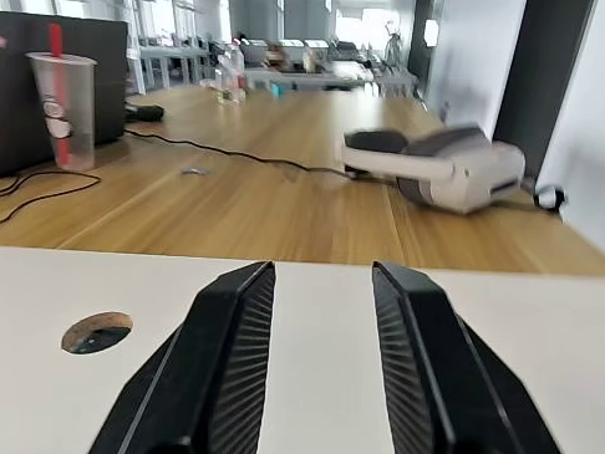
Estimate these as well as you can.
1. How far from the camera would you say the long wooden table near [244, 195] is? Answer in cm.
62.4 cm
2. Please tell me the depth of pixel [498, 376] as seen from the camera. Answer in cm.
5.8 cm
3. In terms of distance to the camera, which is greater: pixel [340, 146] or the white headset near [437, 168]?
pixel [340, 146]
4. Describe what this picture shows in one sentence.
Two black gripper fingers reach over a white surface with a round hole in it, facing a long wood-topped table that holds a clear cup with a red straw, a white headset and some black cables in a bright room.
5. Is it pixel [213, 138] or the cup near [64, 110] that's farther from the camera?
pixel [213, 138]
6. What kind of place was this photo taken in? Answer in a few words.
An office or lab-like room
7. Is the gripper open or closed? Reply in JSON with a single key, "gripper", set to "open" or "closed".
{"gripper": "open"}
